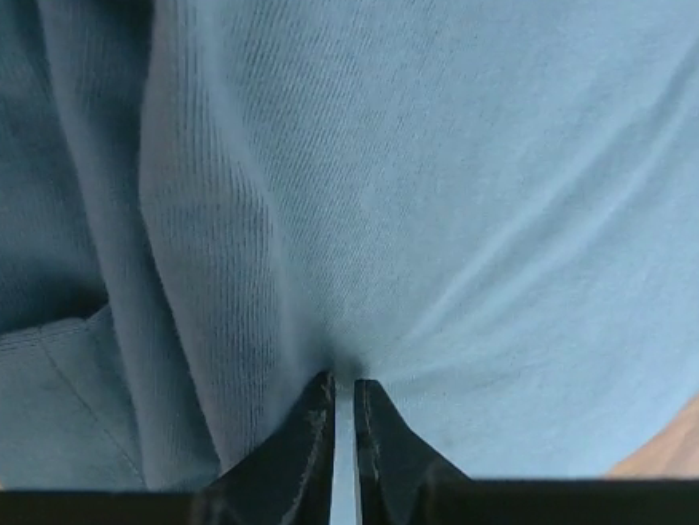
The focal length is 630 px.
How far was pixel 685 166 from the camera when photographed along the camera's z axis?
0.609ft

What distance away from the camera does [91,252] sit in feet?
0.34

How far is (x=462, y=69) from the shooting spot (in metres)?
0.13

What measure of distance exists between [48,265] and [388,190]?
0.06 metres

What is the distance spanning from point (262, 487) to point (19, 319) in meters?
0.05

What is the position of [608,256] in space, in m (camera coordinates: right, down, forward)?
(0.076, -0.002, 0.182)

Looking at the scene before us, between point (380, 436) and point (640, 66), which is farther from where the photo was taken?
point (640, 66)

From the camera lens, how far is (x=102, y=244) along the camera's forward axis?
0.10 m

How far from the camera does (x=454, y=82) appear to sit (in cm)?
12.7

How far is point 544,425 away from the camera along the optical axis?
0.21 m

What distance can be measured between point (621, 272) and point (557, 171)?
0.05 m

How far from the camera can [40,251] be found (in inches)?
3.82

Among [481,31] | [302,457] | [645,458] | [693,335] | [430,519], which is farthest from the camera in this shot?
[645,458]

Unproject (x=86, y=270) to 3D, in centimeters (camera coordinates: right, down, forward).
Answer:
(-4.3, 0.1, 10.3)

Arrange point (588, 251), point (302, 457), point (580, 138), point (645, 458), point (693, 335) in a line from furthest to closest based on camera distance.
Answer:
1. point (645, 458)
2. point (693, 335)
3. point (588, 251)
4. point (580, 138)
5. point (302, 457)

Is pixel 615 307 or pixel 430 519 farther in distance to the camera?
pixel 615 307

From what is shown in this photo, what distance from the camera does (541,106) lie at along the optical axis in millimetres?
143

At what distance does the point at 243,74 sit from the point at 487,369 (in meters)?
0.11

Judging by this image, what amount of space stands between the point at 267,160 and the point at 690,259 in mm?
161

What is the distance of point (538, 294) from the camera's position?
0.564ft

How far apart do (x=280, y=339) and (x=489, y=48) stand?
2.82 inches

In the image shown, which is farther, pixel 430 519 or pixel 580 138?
pixel 580 138

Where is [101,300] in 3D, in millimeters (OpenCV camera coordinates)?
(-42, 7, 107)
